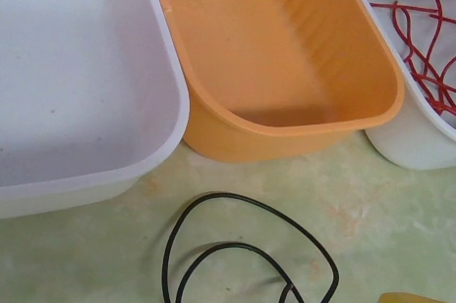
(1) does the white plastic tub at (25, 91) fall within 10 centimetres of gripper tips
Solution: No
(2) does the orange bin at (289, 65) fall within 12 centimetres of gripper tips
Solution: No
